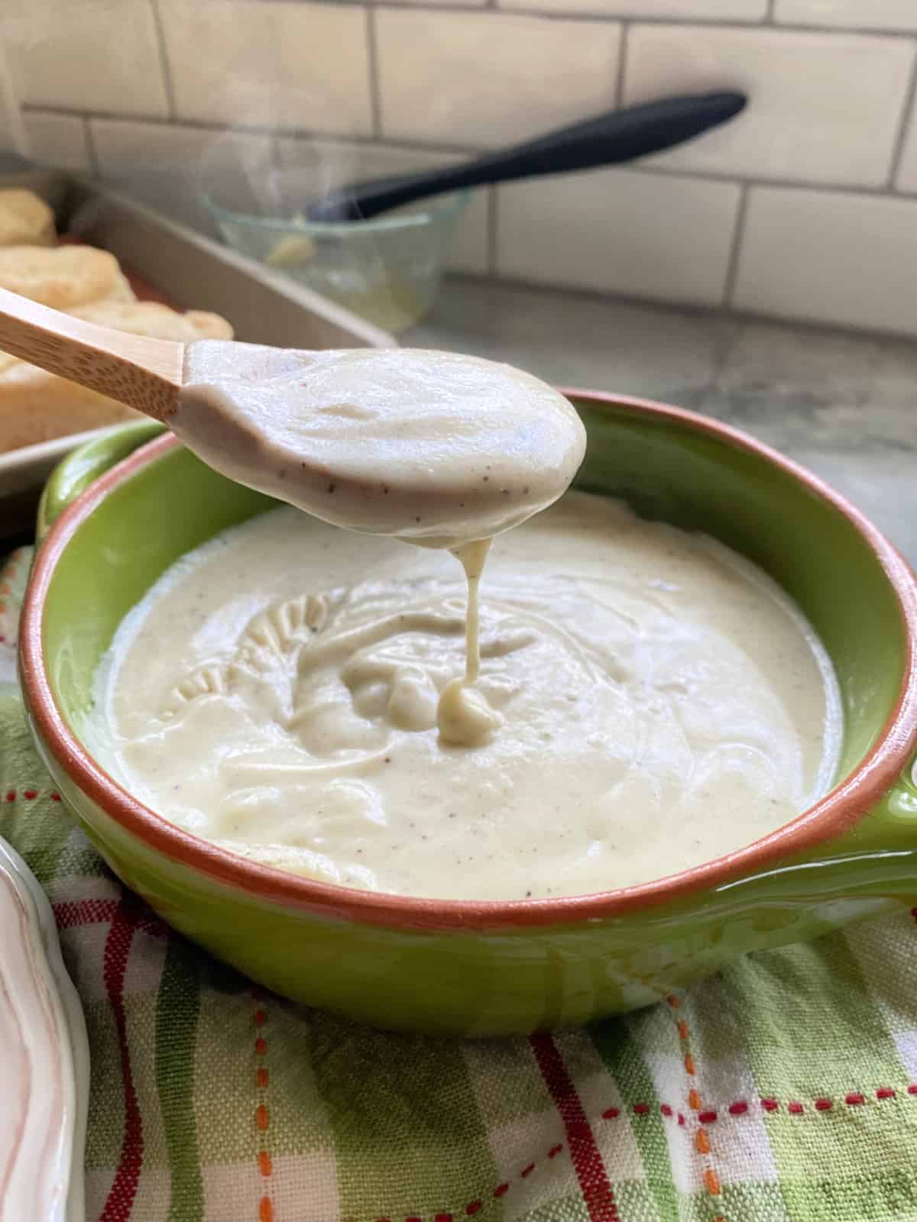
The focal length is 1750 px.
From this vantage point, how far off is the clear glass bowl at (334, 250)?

In camera coordinates, the clear glass bowl at (334, 250) has a depth of 32.6 inches.

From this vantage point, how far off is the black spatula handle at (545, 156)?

In camera coordinates, the black spatula handle at (545, 156) has a depth of 31.5 inches.

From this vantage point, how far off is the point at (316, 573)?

In camera coordinates, the point at (316, 573) has a depth of 26.8 inches.

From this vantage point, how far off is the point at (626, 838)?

In camera coordinates, the point at (626, 838) has a depth of 22.5 inches.

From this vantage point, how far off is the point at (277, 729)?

In camera coordinates, the point at (277, 729) has a depth of 24.2 inches.

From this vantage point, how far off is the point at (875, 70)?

In camera coordinates, the point at (875, 70) has a depth of 30.5 inches.

